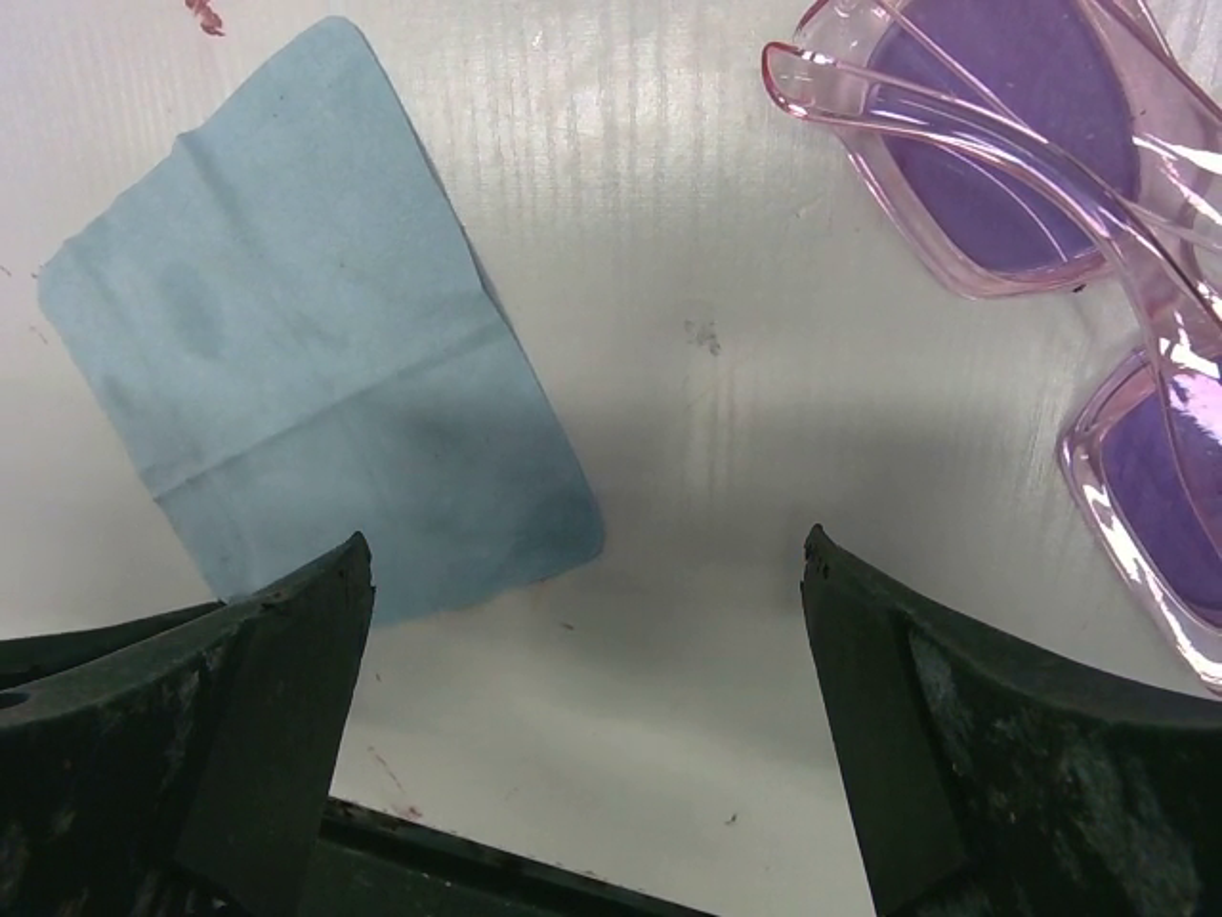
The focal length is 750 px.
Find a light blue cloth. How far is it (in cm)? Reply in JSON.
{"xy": [294, 348], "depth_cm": 19.2}
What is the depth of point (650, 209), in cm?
14.9
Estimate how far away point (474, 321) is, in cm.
17.1
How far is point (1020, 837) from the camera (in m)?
0.070
